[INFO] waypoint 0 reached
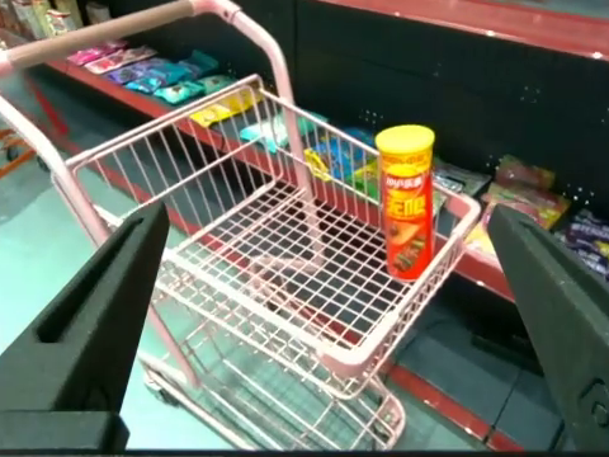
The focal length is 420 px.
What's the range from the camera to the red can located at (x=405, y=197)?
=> 517mm.
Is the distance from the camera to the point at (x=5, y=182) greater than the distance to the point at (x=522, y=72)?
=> Yes.
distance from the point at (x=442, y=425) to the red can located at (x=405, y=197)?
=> 753mm.
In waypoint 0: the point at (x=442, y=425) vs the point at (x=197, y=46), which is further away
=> The point at (x=197, y=46).
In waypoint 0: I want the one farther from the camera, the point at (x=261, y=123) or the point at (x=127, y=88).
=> The point at (x=127, y=88).
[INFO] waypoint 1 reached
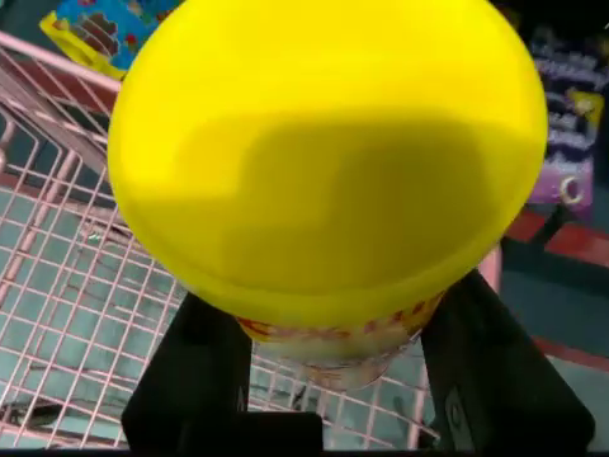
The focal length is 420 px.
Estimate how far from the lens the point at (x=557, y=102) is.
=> 499mm.
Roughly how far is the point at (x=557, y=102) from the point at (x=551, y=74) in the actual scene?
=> 40mm.
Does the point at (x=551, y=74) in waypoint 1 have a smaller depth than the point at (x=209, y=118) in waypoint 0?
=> Yes.
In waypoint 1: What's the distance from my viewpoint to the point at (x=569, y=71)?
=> 514mm.
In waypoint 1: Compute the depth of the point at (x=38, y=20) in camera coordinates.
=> 509mm.
